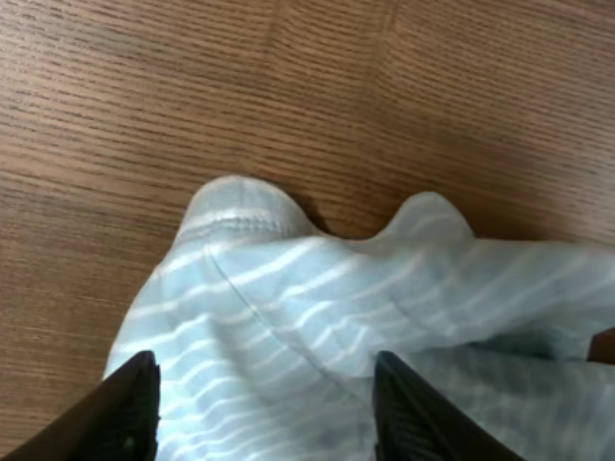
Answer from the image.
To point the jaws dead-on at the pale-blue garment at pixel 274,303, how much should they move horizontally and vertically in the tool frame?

Move the gripper 0.2 centimeters right and 2.6 centimeters down.

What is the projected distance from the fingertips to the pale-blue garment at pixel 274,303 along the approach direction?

Roughly 5.8 centimeters ahead of the tips.

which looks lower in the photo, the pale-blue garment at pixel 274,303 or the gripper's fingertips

In the photo, the gripper's fingertips appear lower than the pale-blue garment at pixel 274,303.

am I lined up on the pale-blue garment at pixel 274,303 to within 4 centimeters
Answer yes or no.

yes

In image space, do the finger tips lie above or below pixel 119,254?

In the picture, the finger tips are below pixel 119,254.

